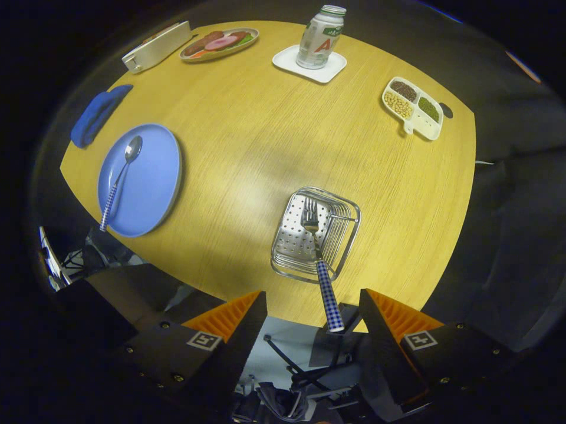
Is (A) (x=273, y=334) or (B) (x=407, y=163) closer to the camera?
(B) (x=407, y=163)

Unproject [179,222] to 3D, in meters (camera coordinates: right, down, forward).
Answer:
(-0.172, 0.018, 0.286)

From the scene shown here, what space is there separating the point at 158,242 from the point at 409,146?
50.2cm

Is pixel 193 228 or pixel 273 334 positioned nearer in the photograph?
pixel 193 228

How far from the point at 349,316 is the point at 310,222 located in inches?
8.68

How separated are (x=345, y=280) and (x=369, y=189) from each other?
18.3cm

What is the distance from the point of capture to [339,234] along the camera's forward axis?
0.290m

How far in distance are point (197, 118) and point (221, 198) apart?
0.585 feet

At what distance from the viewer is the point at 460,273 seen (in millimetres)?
420

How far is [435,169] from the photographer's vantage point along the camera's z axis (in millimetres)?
298

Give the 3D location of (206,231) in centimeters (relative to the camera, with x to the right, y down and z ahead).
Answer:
(-12.1, 3.4, 28.7)

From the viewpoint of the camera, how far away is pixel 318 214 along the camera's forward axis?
11.38 inches

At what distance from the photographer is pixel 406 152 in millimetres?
295

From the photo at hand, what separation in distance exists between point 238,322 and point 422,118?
1.545 feet

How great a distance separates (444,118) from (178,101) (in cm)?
60.1

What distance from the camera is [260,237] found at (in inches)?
11.44

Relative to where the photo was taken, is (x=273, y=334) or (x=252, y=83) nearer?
(x=252, y=83)

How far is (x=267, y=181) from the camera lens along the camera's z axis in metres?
0.289

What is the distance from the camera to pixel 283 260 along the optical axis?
11.56 inches

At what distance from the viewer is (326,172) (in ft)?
0.956

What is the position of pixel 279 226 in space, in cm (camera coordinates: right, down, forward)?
(-0.6, 2.4, 28.7)
